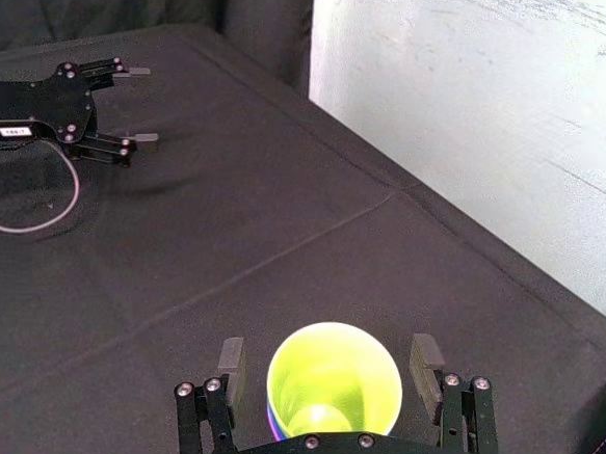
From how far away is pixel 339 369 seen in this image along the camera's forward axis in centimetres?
23.2

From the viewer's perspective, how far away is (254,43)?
0.82 metres

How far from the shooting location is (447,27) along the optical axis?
662 mm

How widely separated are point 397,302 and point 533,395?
11.9 cm

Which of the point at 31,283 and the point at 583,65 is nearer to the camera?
the point at 31,283

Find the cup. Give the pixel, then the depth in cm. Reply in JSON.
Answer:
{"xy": [332, 380], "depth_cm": 23.8}

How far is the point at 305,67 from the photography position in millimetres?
842

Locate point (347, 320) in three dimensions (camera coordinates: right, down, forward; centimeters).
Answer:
(3.7, 7.7, 33.8)

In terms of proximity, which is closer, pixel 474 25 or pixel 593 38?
pixel 593 38

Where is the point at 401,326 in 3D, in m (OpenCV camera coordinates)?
(0.081, 0.082, 0.337)

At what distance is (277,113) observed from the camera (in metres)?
0.56

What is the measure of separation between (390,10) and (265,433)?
0.74m

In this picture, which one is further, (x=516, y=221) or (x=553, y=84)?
(x=516, y=221)

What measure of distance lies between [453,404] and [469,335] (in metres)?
0.20

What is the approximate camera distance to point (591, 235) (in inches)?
23.02

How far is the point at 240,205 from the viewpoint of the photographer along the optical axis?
428 millimetres

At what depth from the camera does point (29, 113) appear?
1.072ft

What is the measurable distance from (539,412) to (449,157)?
1.772 feet
